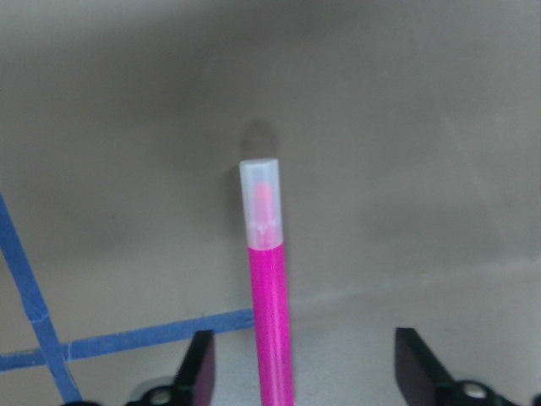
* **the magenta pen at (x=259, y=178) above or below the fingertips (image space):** Above
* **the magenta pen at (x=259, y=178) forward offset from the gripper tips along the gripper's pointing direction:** 1.3 cm
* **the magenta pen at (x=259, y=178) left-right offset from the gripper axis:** Left by 1.8 cm
